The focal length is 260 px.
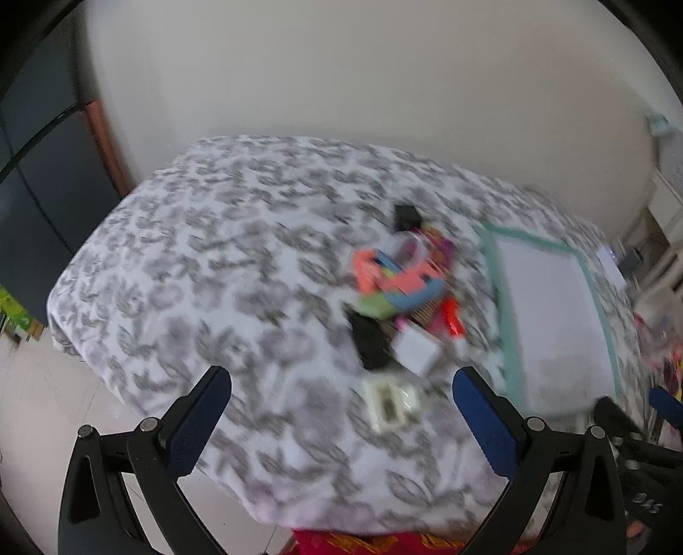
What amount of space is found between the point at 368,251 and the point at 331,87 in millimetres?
485

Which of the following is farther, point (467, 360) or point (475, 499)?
point (467, 360)

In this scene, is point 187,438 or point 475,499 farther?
point 475,499

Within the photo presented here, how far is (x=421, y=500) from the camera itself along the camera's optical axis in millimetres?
183

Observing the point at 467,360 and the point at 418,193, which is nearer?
the point at 467,360

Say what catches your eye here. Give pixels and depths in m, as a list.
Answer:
- grey leaf-print cloth (214, 264): 0.356 m
- cream wall socket (391, 404): 0.245 m
- black block (370, 344): 0.259 m
- white charger cube (416, 351): 0.249 m

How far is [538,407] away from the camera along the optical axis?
222 mm

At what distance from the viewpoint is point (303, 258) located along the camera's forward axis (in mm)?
357

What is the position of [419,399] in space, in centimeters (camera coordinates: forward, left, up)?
(24.6, -8.2, -10.9)

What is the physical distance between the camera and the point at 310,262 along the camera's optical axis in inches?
13.88

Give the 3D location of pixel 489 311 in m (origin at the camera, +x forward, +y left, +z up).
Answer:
(0.302, -0.195, -0.023)

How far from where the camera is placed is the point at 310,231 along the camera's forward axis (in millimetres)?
389

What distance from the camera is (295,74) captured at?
0.488 metres

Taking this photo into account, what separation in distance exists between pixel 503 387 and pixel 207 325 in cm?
36.4

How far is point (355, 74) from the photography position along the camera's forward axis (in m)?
0.456

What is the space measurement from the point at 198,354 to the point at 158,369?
6.4cm

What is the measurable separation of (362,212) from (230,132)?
0.601 meters

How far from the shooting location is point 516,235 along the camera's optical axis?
1.207 feet
